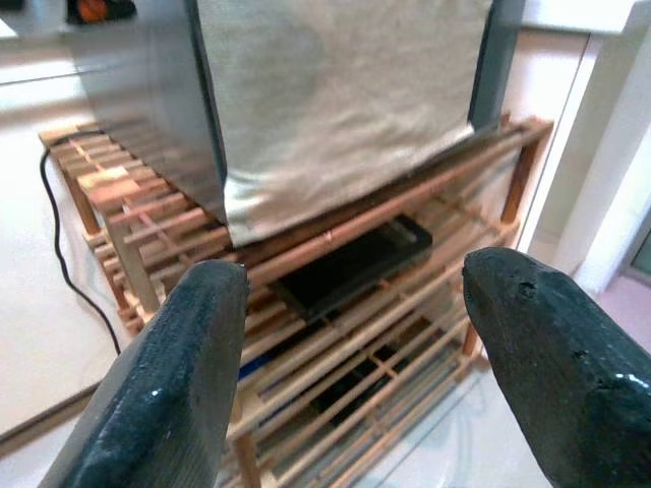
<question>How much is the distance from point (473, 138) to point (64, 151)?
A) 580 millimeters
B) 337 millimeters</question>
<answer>A</answer>
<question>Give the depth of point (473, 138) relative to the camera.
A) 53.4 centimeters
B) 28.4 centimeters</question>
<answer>A</answer>
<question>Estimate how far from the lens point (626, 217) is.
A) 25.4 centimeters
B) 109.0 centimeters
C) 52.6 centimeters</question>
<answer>B</answer>
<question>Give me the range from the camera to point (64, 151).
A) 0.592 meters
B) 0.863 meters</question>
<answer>A</answer>
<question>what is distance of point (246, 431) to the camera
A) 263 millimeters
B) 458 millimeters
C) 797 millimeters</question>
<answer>B</answer>
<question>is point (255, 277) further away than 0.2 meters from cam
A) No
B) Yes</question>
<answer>B</answer>
